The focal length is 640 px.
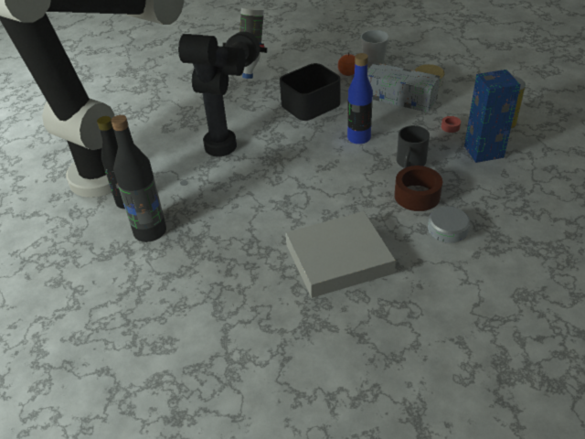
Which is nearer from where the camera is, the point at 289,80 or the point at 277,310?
the point at 277,310

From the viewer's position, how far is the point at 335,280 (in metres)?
1.258

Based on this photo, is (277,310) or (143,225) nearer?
(277,310)

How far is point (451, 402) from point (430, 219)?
418 millimetres

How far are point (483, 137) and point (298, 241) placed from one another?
1.714ft

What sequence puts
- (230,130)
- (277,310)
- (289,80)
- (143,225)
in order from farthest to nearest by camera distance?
(289,80)
(230,130)
(143,225)
(277,310)

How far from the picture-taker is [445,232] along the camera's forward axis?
1341 mm

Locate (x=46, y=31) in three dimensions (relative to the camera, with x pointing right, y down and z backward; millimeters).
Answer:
(-486, -371, -1246)

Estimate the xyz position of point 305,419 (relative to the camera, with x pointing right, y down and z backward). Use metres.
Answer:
(0.022, 0.337, -1.079)

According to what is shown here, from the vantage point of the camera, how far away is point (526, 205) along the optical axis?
1.437 m

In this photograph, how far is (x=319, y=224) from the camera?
1364mm

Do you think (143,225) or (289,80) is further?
(289,80)

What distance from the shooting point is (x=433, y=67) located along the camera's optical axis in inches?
71.51

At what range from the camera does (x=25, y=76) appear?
1.969 metres

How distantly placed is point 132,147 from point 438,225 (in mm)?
650

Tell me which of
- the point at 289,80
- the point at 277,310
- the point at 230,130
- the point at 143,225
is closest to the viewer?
the point at 277,310

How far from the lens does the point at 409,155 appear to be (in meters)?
1.519

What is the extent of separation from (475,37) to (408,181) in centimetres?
76.2

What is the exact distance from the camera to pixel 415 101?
1.713 metres

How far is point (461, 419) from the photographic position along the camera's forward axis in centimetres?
106.8

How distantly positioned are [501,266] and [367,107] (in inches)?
19.95

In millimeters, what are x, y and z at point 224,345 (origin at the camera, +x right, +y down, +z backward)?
(-128, 236, -1197)

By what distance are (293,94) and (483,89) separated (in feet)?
1.605
